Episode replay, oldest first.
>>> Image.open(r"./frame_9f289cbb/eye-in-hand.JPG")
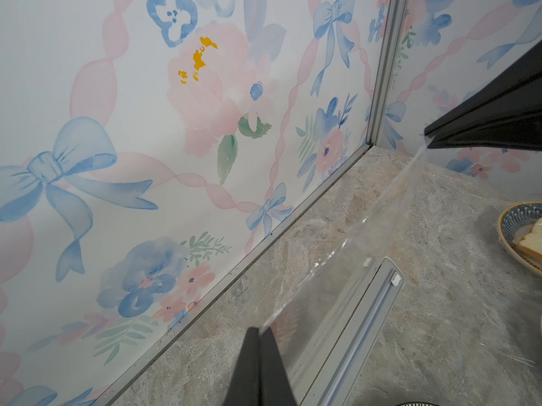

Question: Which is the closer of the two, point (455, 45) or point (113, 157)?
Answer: point (113, 157)

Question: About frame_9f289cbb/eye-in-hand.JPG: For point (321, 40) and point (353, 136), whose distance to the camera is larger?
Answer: point (353, 136)

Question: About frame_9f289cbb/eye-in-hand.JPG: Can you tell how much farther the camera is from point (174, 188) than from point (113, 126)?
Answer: 9.3 cm

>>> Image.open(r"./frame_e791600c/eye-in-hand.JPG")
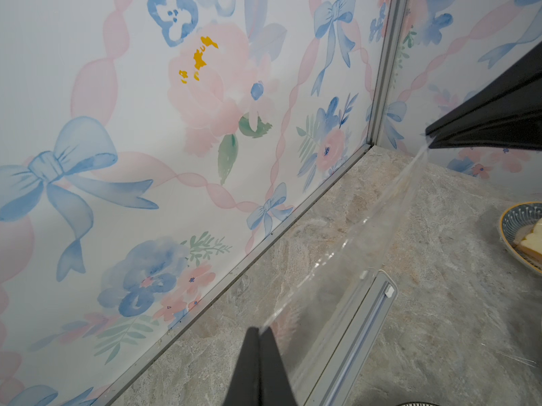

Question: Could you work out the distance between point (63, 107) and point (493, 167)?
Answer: 93.1 cm

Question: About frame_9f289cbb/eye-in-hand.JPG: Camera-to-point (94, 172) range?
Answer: 27.7 cm

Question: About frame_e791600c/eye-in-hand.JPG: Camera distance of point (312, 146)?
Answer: 62.1 cm

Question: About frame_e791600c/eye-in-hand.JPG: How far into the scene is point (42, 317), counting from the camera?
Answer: 29.1 cm

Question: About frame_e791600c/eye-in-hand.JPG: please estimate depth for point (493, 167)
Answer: 65.6 cm

